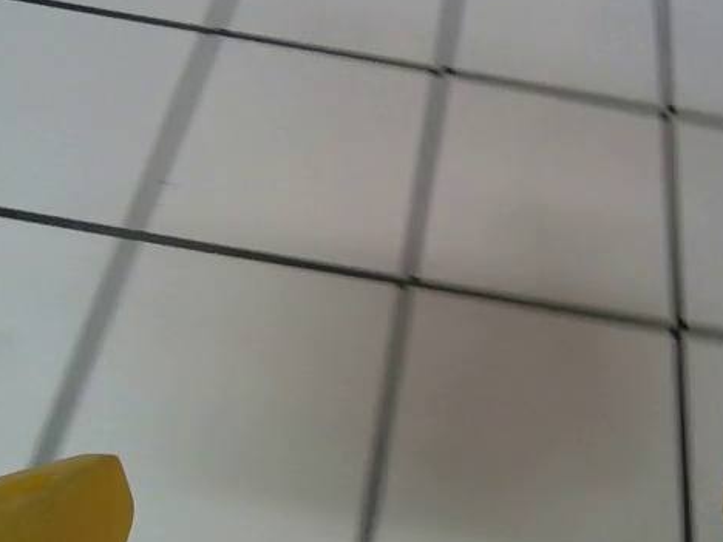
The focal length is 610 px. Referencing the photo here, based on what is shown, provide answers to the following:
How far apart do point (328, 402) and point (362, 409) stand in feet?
0.037

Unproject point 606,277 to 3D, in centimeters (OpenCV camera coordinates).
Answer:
(9.1, 0.2, 22.1)

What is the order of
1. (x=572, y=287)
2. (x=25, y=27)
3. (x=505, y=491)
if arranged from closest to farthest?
1. (x=505, y=491)
2. (x=572, y=287)
3. (x=25, y=27)

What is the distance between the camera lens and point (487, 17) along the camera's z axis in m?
0.273

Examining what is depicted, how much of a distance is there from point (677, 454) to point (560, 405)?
42 millimetres

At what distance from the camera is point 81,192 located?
231 mm

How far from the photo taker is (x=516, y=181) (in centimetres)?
23.7

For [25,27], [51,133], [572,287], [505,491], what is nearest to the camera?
[505,491]

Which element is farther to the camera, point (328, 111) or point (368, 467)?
point (328, 111)

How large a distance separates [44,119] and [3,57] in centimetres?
3.7

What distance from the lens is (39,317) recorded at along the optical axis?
0.211 m

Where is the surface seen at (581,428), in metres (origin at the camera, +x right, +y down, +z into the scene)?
(0.073, 0.052, 0.198)

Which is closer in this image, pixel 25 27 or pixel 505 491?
pixel 505 491

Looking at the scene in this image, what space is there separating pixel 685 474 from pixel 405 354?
0.100 m

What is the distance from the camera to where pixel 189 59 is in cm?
25.8

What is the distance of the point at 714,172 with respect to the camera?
241 millimetres

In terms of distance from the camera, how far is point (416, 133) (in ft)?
0.805

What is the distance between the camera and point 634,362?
20.7 centimetres

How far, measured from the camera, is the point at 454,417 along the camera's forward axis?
19.9 cm

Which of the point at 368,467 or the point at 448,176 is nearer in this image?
the point at 368,467

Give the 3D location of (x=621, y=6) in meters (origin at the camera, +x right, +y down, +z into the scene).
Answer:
(0.124, -0.126, 0.279)

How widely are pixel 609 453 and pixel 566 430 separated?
0.016m

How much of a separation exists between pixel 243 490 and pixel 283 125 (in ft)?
0.448
